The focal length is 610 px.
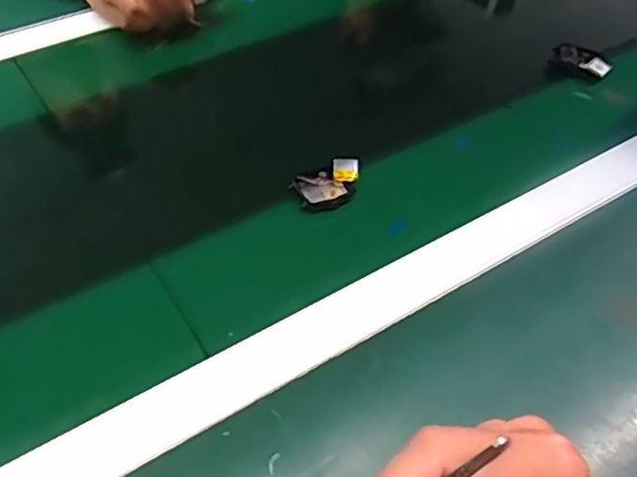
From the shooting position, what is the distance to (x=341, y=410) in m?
0.372

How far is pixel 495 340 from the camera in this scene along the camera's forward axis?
0.407 metres

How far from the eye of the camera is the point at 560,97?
0.644 m

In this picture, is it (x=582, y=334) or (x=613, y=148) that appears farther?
(x=613, y=148)

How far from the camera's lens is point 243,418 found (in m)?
0.360

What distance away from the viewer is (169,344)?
0.506 metres

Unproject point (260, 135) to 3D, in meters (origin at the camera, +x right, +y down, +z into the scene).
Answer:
(-0.133, -0.225, 1.344)

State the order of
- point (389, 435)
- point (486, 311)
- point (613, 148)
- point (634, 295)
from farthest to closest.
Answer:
point (613, 148) → point (634, 295) → point (486, 311) → point (389, 435)

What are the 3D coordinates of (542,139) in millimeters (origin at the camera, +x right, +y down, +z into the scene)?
(212, -94, 621)

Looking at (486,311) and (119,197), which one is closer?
(486,311)

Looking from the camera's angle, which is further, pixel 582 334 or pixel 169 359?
pixel 169 359

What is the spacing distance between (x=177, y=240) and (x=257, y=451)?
971 mm

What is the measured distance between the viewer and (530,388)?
0.396m

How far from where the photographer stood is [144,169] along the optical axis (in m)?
1.216

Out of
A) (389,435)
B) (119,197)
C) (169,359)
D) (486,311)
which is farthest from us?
(119,197)

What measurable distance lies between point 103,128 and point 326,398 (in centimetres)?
95.6

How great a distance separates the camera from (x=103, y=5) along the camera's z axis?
611mm

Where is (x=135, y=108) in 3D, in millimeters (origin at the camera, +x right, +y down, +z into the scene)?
(-362, -253, 1167)

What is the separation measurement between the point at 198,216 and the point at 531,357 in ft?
3.153

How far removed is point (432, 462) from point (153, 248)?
1096 millimetres

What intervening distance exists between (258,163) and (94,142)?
342mm

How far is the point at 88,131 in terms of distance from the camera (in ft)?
3.822

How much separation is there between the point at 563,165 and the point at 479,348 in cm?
29.0
